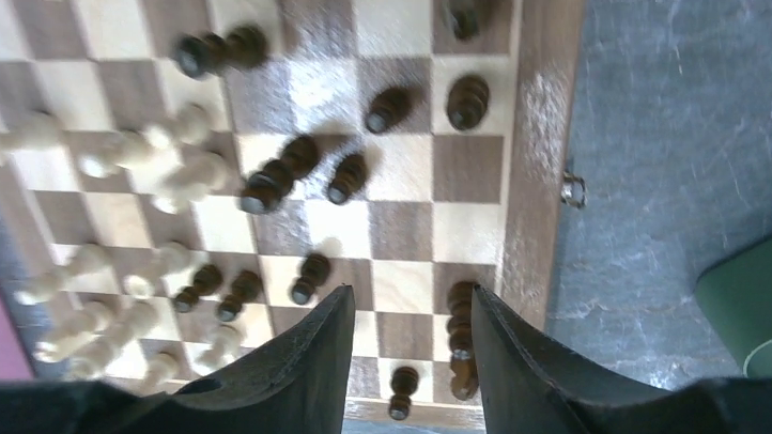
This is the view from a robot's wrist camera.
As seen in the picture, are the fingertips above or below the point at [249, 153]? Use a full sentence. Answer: In the picture, the fingertips are below the point at [249, 153].
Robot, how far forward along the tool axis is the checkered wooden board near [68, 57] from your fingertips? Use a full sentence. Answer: The gripper's remaining advance to be level with the checkered wooden board is 10.7 centimetres.
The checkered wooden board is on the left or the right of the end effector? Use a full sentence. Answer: The side of the gripper that the checkered wooden board is on is the left.
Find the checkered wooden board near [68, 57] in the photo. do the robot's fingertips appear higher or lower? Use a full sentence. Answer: In the photo, the robot's fingertips appear lower than the checkered wooden board near [68, 57].
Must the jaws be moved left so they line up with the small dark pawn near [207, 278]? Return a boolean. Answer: True
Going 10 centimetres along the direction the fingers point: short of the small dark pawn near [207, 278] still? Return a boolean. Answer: False
